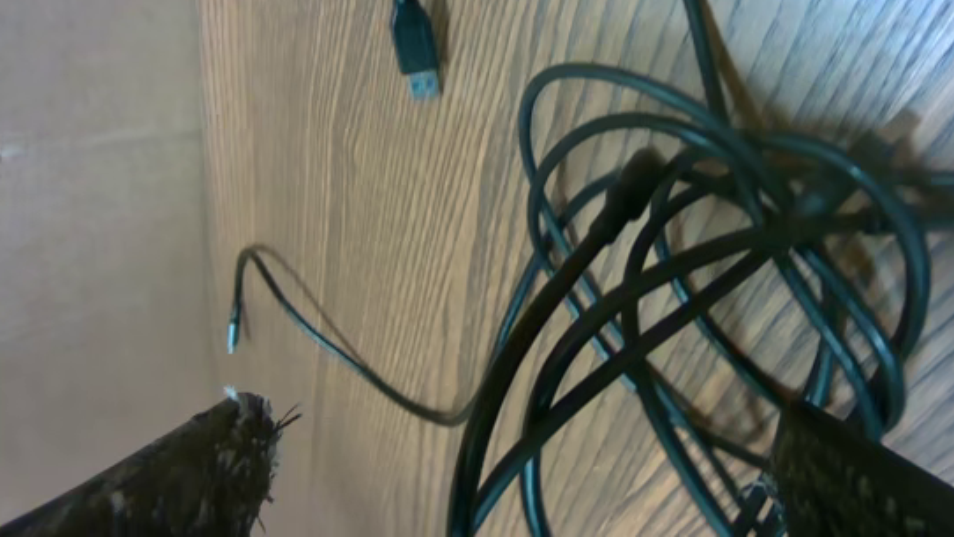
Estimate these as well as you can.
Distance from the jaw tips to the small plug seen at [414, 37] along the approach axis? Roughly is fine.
~16 centimetres

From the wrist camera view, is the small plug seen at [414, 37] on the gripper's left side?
yes

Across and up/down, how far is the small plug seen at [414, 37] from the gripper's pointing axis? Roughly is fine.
5 centimetres to the left, then 4 centimetres up

